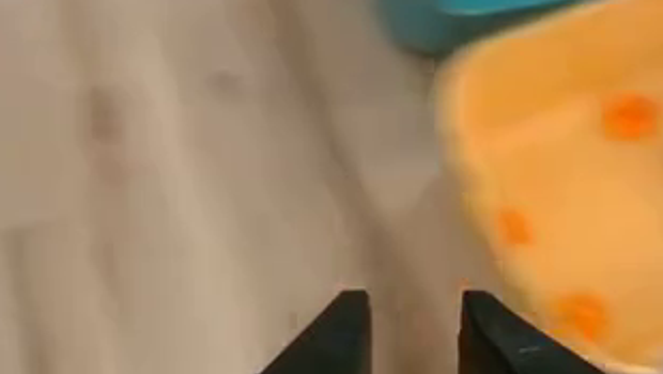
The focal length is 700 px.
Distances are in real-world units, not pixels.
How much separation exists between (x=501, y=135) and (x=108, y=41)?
216 mm

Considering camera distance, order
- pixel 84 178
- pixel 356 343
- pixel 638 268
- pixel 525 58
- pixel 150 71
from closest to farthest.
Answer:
pixel 356 343 → pixel 525 58 → pixel 638 268 → pixel 84 178 → pixel 150 71

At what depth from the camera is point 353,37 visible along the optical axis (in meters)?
0.383

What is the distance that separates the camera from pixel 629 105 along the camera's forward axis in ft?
1.169

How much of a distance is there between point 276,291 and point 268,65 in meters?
0.124

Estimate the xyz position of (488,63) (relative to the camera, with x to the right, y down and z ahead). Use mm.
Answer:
(67, -52, 294)

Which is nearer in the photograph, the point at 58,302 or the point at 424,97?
the point at 58,302

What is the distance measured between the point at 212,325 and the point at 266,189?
0.236 ft

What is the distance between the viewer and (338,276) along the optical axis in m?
0.332

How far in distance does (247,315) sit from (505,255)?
0.124 m

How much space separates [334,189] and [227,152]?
0.190ft

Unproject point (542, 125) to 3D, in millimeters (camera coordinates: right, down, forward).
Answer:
(108, -32, 353)

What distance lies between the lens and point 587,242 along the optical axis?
330 millimetres

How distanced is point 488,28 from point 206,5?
15.7 centimetres

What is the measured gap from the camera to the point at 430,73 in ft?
1.223

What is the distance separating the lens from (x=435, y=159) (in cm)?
35.4

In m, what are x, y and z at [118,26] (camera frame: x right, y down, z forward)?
(-0.115, -0.087, 0.389)

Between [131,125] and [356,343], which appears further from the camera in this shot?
[131,125]

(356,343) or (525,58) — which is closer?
(356,343)

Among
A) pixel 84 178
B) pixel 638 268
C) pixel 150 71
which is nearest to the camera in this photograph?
pixel 638 268

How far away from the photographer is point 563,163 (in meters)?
0.346

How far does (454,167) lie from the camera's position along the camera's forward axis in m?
0.352

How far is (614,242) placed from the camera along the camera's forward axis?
1.081 ft
